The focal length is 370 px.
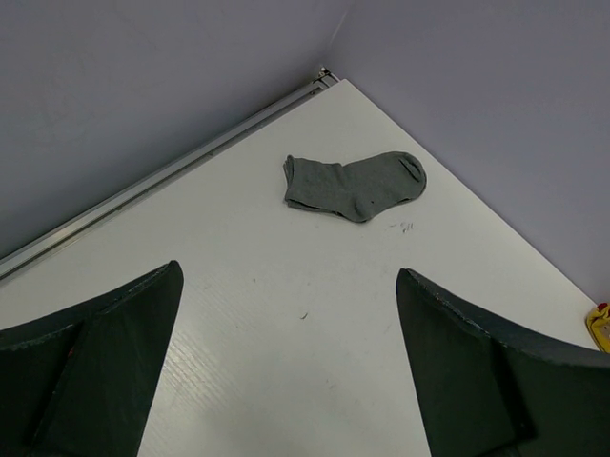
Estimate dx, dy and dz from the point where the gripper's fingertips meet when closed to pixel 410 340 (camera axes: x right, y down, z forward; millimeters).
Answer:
(44, 21, -17)

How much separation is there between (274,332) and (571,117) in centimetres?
46.9

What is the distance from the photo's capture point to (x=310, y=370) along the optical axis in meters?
0.39

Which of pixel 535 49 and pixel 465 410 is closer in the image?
pixel 465 410

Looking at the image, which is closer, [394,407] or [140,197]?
[394,407]

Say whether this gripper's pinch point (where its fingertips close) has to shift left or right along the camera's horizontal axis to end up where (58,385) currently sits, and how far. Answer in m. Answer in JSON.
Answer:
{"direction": "left", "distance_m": 0.044}

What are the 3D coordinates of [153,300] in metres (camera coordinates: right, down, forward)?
(-0.049, 0.023, 0.122)

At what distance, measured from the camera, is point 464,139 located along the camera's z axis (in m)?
0.59

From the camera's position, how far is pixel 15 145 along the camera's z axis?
0.953 ft

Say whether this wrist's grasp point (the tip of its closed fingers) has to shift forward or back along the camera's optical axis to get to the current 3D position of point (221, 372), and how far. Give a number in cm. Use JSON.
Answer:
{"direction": "forward", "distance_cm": 21.4}

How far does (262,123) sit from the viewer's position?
56.8 cm

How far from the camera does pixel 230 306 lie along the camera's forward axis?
15.62 inches

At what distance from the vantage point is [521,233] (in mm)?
621

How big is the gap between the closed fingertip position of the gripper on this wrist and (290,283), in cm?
28.8

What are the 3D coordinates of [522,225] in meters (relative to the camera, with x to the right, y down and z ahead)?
(0.363, -0.010, 0.613)

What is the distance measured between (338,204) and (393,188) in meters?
0.10

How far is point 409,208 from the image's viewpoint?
1.832 ft

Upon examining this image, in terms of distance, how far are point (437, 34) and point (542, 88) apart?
159mm

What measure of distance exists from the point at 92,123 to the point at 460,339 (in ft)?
1.18

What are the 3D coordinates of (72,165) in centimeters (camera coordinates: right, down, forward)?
(-22.4, -6.4, 35.8)

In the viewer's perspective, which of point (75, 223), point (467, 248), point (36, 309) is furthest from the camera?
point (467, 248)

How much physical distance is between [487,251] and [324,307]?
0.989ft

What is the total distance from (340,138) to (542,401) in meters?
0.55

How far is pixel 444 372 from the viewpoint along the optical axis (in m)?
0.10

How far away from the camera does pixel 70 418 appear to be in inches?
3.14

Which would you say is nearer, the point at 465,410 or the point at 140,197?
the point at 465,410

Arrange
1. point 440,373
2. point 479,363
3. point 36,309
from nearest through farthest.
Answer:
point 479,363, point 440,373, point 36,309
